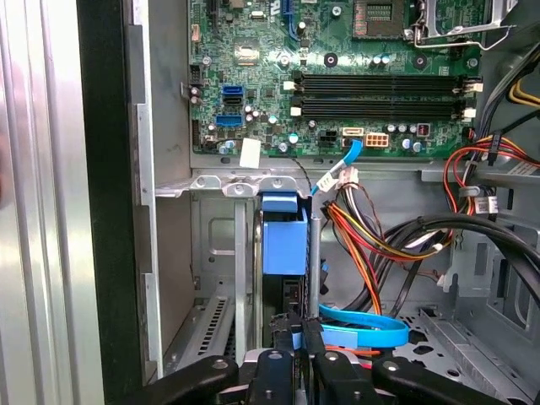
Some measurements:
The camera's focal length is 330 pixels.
Input: How far does the camera sit from the point at (357, 212)? No need to be exact.
Output: 283 millimetres
Input: The point at (374, 160) from the disk @ (283, 240), distance? No need to be exact.
Output: 174 millimetres
Input: which is nearer, the point at (333, 97) or the disk @ (283, 240)
Output: the disk @ (283, 240)
Input: Which is nearer in depth, the point at (194, 306) or the point at (445, 363)?
Output: the point at (445, 363)
Input: the depth at the point at (99, 333)? No need to be exact.
Output: 152 millimetres
Input: Can you tell how far the point at (374, 160) is from the camera? No need to be exact.
Output: 300 millimetres
Input: How far does the camera sit from the point at (375, 142)? No need to be exact.
Output: 281 millimetres
